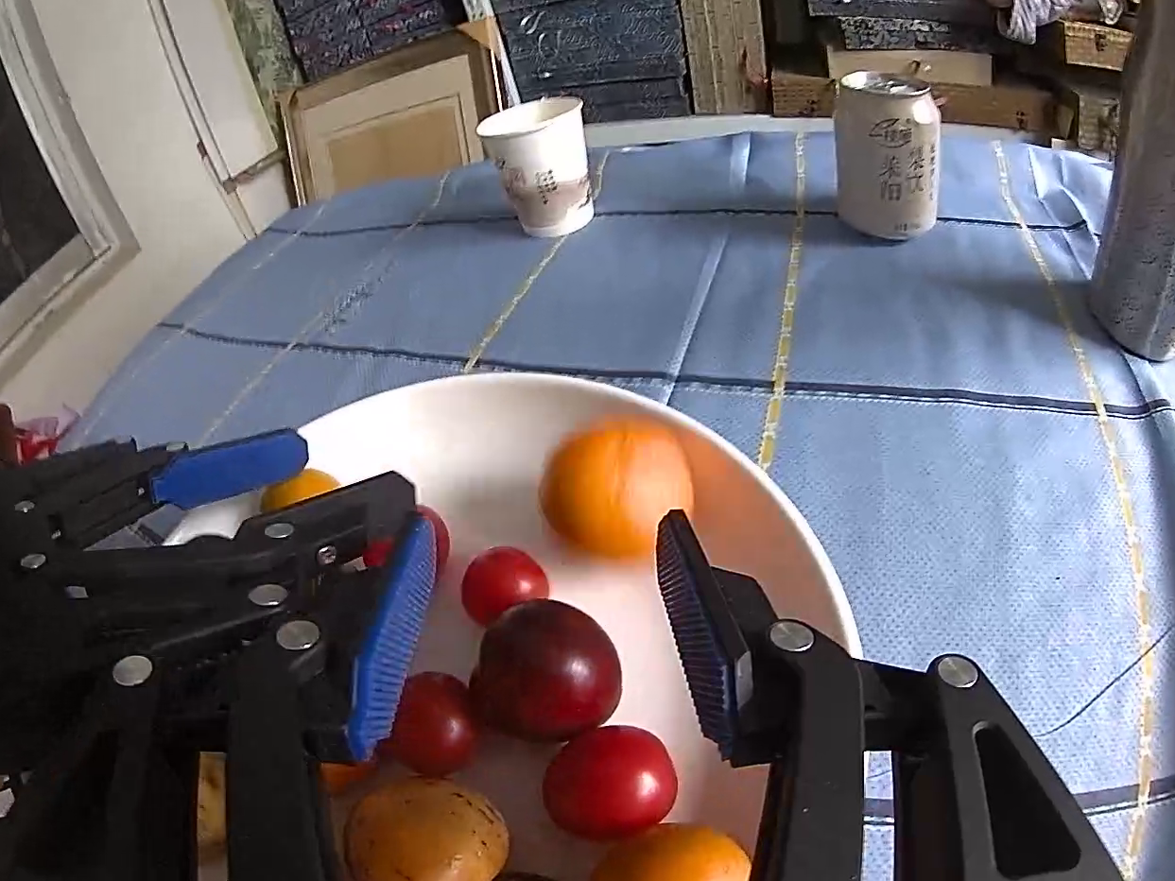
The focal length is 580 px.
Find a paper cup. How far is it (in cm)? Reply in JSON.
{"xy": [536, 145], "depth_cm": 34.8}
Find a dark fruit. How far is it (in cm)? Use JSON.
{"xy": [546, 678], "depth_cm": 12.8}
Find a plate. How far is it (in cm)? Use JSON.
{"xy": [474, 440], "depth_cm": 22.7}
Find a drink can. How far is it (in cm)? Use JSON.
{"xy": [888, 119], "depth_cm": 24.9}
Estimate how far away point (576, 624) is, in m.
0.137
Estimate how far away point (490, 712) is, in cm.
13.4
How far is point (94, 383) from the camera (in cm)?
100.5
